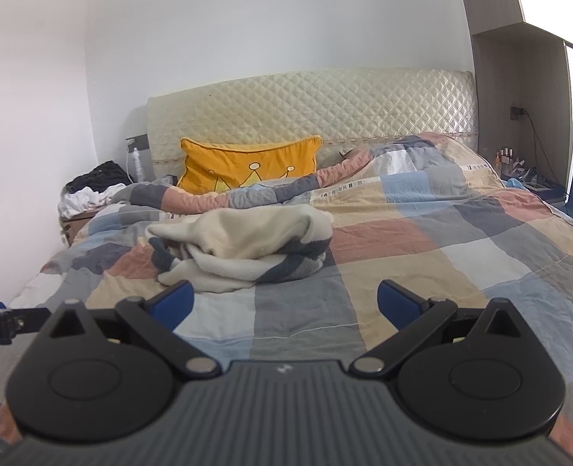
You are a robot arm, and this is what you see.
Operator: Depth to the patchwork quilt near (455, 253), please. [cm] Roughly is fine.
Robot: 56 cm
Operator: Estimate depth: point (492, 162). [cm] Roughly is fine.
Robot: 132 cm
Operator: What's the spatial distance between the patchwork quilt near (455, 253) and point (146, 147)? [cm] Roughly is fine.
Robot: 156 cm
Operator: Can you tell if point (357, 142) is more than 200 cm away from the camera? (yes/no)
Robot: no
